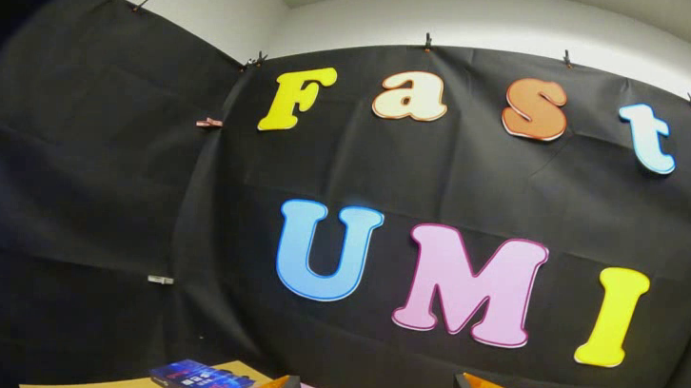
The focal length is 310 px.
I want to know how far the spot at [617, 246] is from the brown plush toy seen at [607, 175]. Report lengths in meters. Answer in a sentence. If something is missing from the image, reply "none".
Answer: none
Find the blue box. Give the pixel, then the depth in meters. If something is missing from the image, reply "none".
Answer: [203, 380], 0.599 meters
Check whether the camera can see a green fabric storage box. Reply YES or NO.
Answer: NO.
